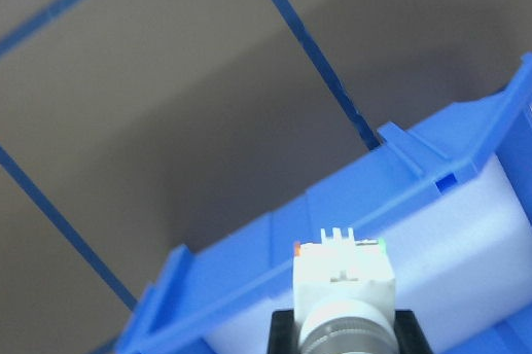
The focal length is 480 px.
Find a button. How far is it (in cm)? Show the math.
Pixel: (347, 326)
Edges: (294, 328), (395, 315)
Size in the image = √((395 − 294)² + (328 − 315)²) = 102 px
True size ≈ 3.1 cm
Distance = focal length × true size ÷ size in the image = 480 × 3.1 ÷ 102 = 14.6 cm
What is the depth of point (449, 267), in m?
0.392
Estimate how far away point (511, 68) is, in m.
0.372
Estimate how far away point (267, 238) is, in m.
0.336
